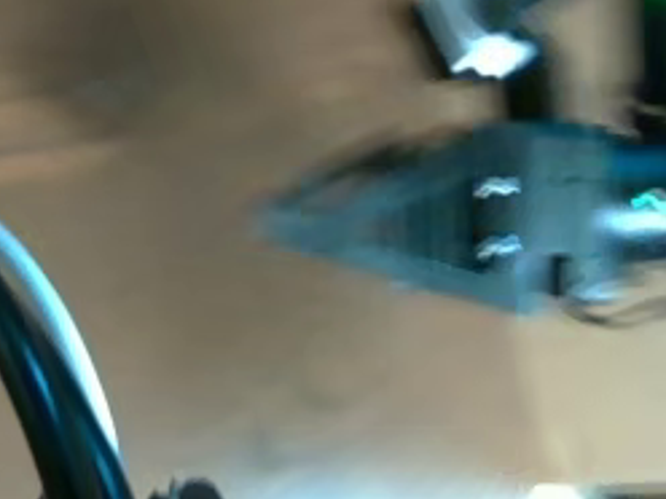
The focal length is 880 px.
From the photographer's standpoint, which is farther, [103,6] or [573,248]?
[103,6]

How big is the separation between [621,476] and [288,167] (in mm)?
555

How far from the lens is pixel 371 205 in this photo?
314mm

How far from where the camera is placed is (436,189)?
1.037 feet

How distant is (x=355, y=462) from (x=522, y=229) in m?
0.383

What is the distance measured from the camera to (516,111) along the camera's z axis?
367 millimetres

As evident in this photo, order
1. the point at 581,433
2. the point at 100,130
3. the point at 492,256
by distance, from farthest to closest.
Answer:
the point at 581,433 → the point at 100,130 → the point at 492,256

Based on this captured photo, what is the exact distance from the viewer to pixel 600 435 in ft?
3.270

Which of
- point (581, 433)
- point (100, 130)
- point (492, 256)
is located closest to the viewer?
point (492, 256)

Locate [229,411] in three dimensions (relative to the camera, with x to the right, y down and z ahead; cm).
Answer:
(-6.5, 10.0, 54.1)

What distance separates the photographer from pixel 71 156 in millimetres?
458

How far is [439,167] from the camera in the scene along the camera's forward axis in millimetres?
317

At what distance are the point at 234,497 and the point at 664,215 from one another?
29.3 centimetres

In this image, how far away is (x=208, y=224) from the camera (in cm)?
55.8

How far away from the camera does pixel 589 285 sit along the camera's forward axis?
33.1 centimetres

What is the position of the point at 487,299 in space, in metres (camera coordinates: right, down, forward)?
(0.050, 0.017, 0.320)

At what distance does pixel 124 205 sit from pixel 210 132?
0.111 metres

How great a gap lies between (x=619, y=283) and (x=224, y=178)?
28.9 centimetres

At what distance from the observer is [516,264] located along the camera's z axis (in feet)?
1.039

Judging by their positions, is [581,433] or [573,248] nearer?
[573,248]

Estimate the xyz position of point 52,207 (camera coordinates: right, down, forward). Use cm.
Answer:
(-14.6, -2.2, 43.9)

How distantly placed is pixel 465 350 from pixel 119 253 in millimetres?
480

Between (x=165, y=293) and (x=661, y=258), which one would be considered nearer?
(x=661, y=258)
